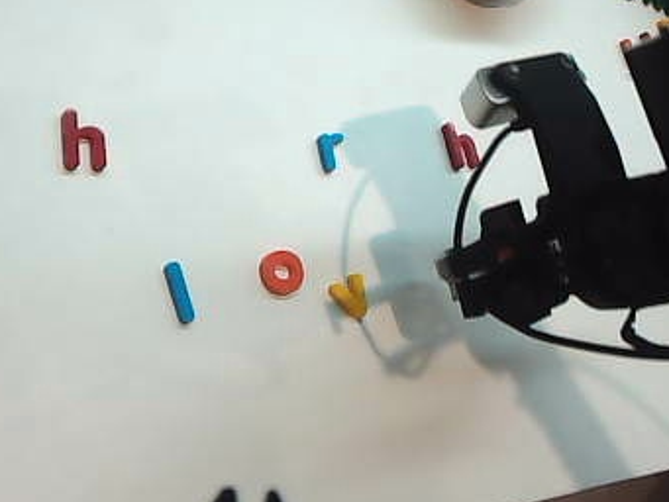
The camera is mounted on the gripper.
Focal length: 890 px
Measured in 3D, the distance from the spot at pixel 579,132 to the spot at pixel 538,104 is 24 millimetres.
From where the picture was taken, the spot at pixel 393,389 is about 510 millimetres away.
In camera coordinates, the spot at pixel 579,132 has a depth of 425 millimetres.
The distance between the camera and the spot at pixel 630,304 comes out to 411 millimetres.
